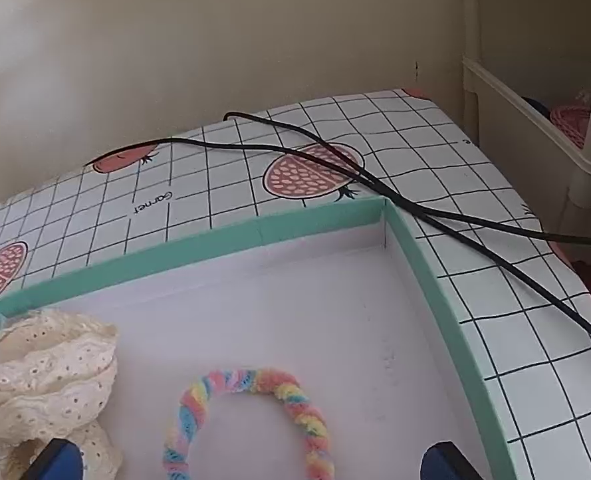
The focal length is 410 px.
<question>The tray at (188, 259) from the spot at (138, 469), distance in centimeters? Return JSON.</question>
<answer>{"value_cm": 10.5}</answer>
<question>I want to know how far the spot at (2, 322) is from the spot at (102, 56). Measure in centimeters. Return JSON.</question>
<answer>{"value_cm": 28.7}</answer>
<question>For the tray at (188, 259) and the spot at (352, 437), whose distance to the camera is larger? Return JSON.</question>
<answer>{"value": "tray at (188, 259)"}</answer>
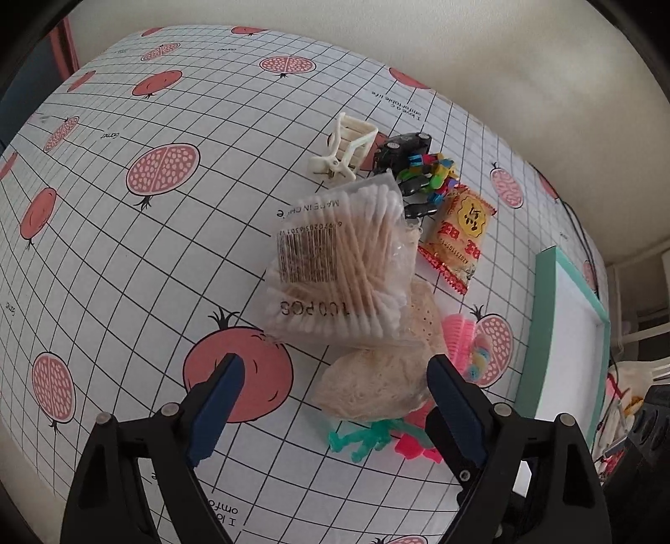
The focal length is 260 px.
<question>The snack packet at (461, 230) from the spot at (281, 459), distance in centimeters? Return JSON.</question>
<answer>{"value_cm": 21.1}</answer>
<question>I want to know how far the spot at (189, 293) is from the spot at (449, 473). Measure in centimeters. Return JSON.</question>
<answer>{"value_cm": 24.3}</answer>
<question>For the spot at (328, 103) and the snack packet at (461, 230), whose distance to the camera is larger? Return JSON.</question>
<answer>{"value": "spot at (328, 103)"}</answer>
